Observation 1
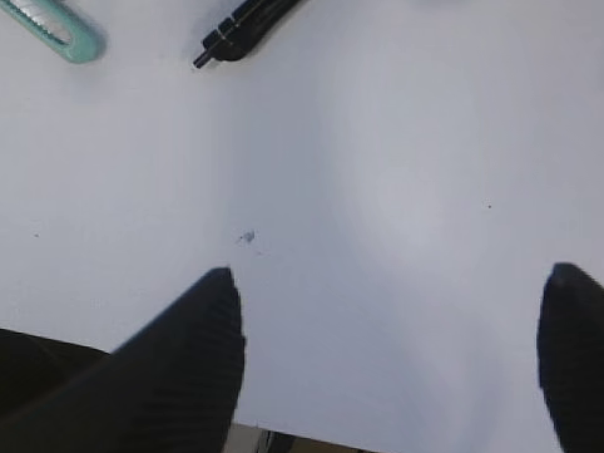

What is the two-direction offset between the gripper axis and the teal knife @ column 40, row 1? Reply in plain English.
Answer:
You'd go 136 mm left and 26 mm up.
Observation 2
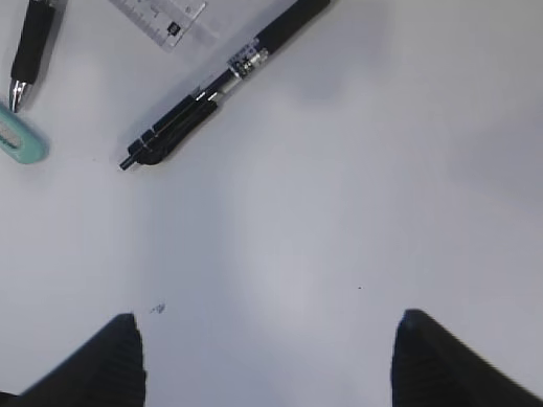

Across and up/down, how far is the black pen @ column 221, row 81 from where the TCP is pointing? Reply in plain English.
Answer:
Go 19 mm left and 30 mm up.
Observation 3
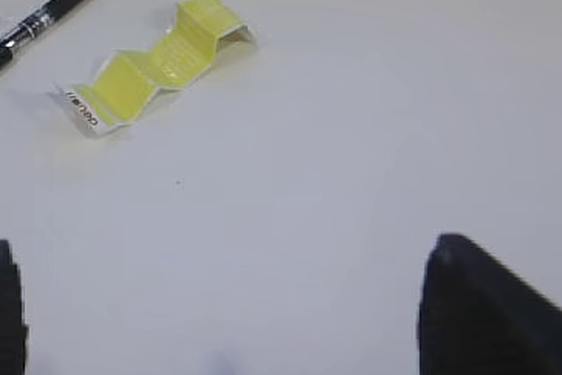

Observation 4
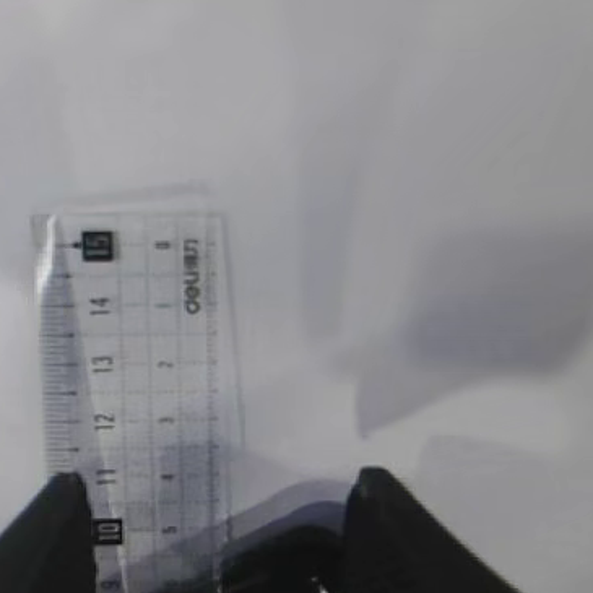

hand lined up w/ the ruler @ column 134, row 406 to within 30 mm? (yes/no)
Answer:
Yes.
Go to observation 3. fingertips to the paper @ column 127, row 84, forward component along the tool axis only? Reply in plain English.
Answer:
287 mm along the approach axis.
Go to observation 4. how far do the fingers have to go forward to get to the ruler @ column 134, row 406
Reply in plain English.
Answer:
Looks like 24 mm.
